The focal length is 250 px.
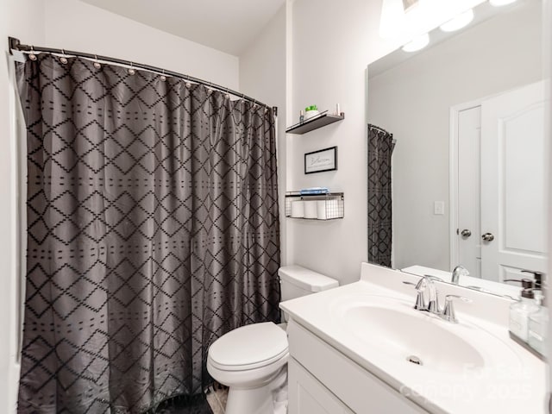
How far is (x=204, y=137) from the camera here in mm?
1528

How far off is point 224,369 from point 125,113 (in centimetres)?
139

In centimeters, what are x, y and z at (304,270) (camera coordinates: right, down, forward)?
(19, 42, 165)

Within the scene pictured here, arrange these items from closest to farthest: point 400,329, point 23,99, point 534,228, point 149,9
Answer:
point 534,228
point 400,329
point 23,99
point 149,9

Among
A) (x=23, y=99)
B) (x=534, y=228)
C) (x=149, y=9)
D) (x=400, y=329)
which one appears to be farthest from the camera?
(x=149, y=9)

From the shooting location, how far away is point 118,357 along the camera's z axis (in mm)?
1311

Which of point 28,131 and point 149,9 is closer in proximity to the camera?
point 28,131

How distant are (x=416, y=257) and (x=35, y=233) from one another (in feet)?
5.68

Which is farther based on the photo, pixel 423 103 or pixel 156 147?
pixel 156 147

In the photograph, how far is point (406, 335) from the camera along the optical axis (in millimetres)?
908

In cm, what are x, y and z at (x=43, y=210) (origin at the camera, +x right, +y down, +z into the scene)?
(-108, 2, 114)

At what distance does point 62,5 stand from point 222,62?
1.13 meters

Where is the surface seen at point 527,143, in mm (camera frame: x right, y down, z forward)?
(800, -202, 784)

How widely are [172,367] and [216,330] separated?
30 cm

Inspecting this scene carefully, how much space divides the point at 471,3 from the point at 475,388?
123 centimetres

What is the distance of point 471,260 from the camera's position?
0.93m

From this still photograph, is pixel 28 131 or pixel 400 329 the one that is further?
pixel 28 131

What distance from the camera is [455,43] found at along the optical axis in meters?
0.95

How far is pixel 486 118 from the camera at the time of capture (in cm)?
88

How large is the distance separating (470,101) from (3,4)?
6.15ft

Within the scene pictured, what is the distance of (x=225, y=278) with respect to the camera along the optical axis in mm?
1630

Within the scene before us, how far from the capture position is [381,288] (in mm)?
1162

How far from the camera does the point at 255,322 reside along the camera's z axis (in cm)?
174
